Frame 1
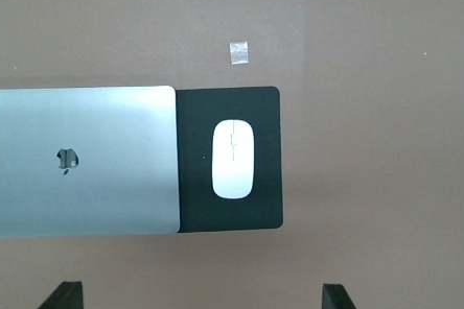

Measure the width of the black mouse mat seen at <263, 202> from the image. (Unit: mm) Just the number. 145
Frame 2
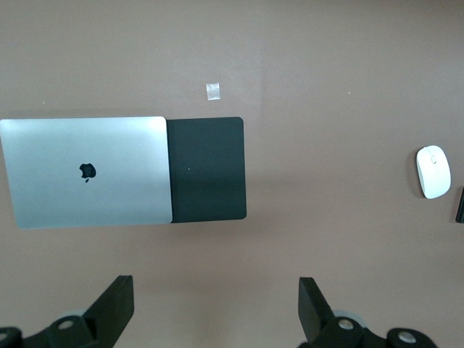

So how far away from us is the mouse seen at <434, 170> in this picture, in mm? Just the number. 570
